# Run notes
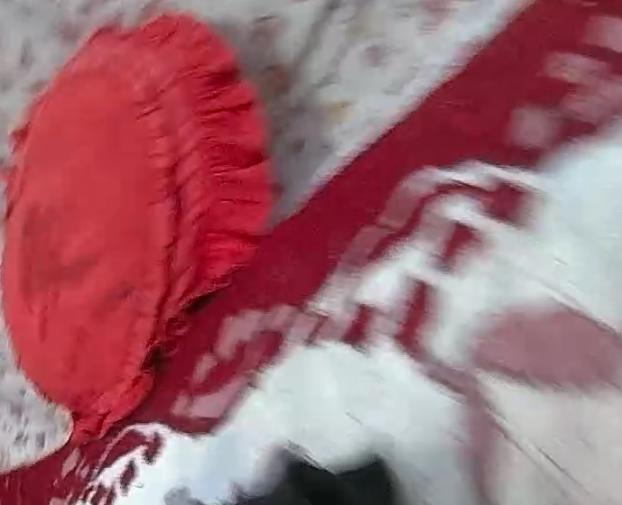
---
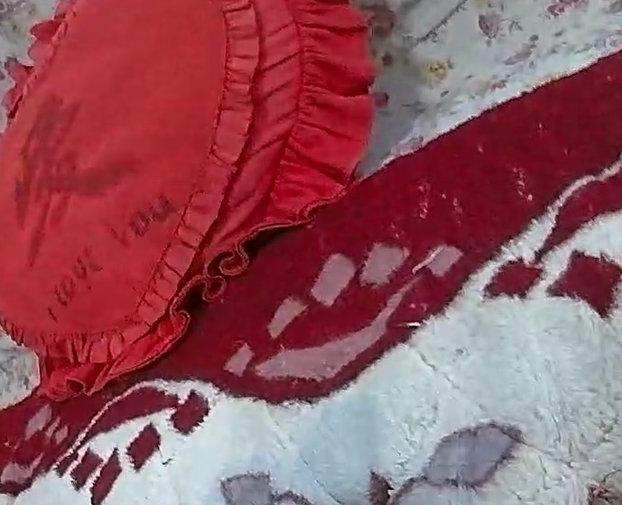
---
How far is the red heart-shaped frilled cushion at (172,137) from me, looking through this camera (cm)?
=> 33.9 cm
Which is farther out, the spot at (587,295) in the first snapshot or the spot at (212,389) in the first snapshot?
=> The spot at (212,389) in the first snapshot
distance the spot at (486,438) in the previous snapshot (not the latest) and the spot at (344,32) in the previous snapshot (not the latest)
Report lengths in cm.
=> 39.2 cm
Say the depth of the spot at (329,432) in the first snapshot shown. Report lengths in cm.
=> 20.7 cm
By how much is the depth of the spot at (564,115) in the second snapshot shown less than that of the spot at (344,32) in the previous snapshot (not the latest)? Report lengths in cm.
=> 23.6 cm
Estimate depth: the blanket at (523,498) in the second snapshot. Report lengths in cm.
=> 13.0 cm
